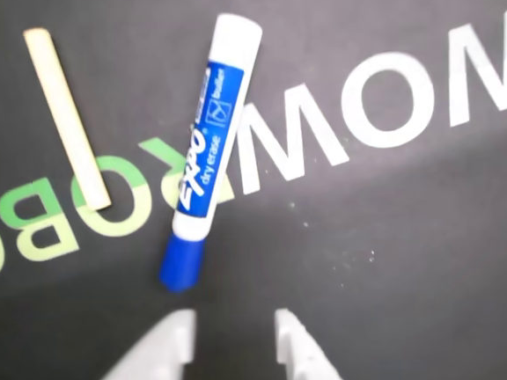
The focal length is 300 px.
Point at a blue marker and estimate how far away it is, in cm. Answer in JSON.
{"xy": [237, 36], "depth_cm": 11.5}
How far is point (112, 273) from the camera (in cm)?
15.5
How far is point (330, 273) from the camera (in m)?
0.149
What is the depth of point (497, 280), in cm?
14.6
